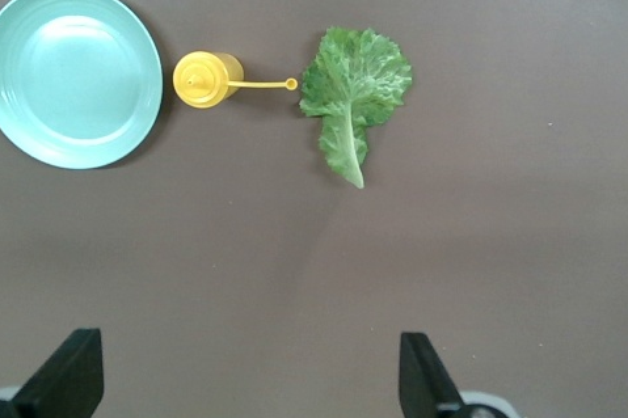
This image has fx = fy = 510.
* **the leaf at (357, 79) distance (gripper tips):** 42.4 cm
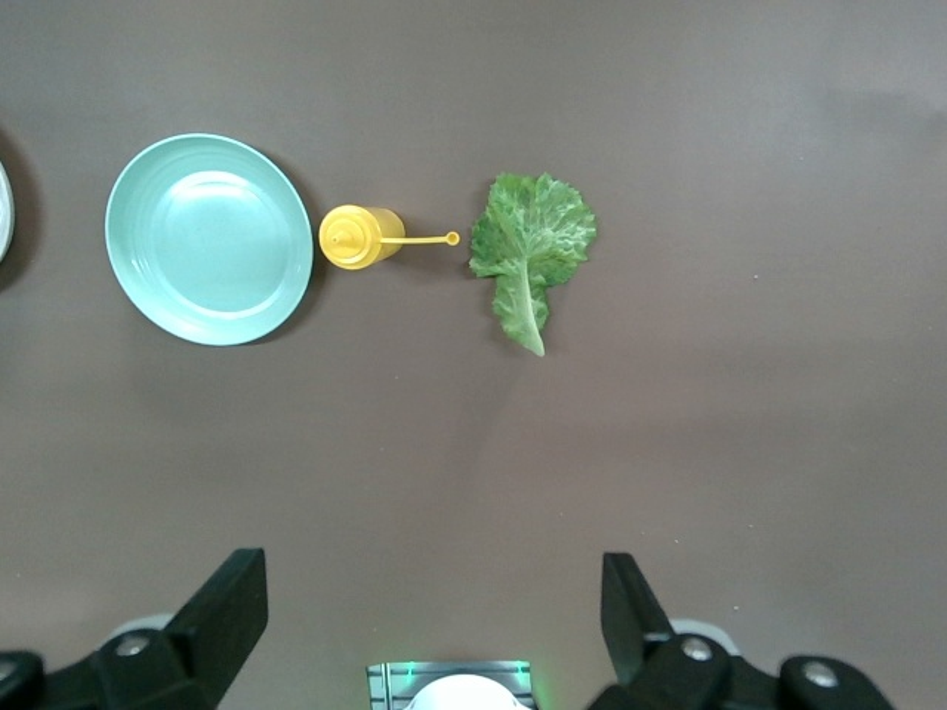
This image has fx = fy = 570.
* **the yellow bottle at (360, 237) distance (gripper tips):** 30.3 cm
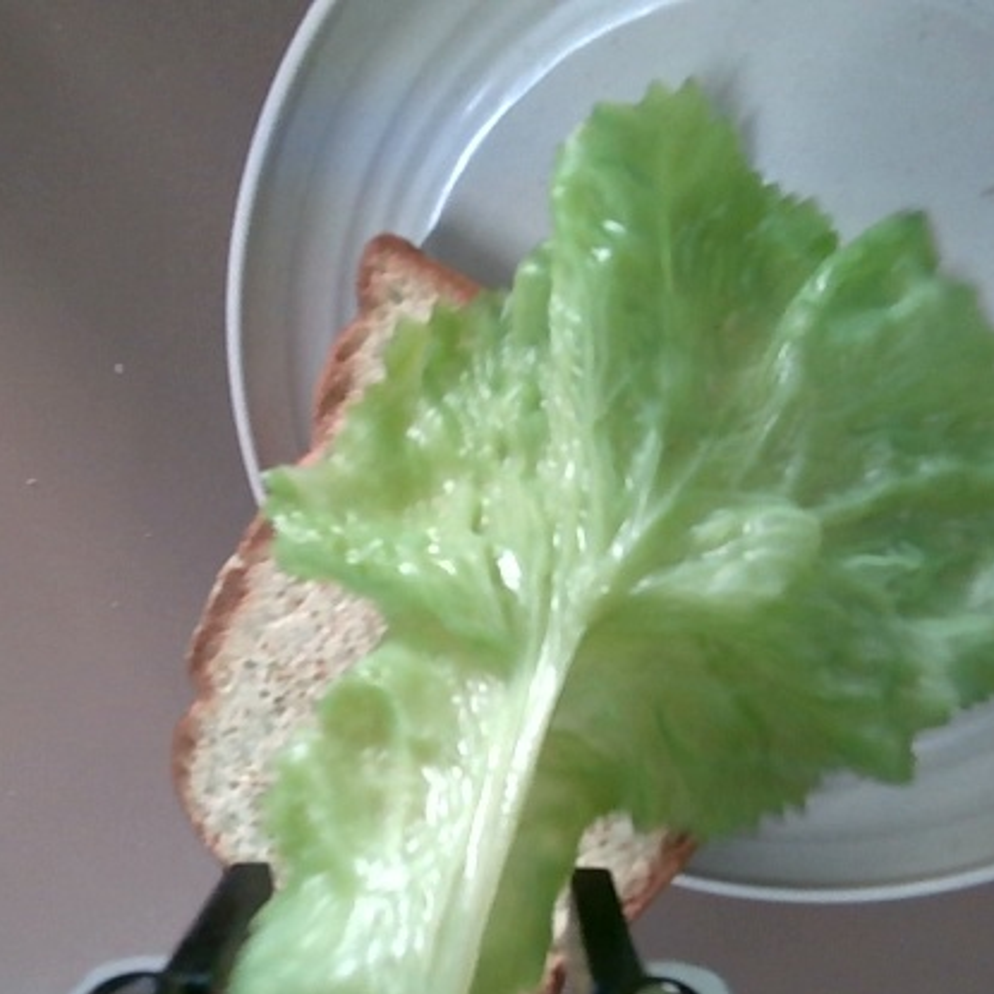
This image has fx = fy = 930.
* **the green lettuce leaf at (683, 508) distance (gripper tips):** 8.4 cm
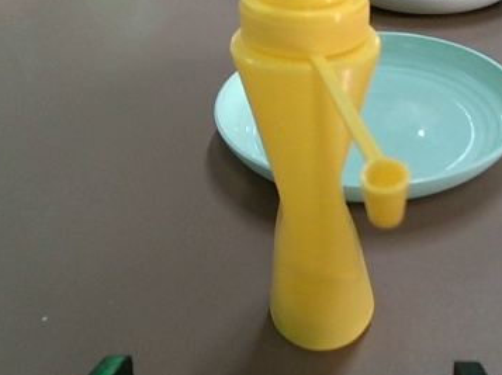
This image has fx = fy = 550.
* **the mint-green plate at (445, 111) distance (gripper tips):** 24.6 cm
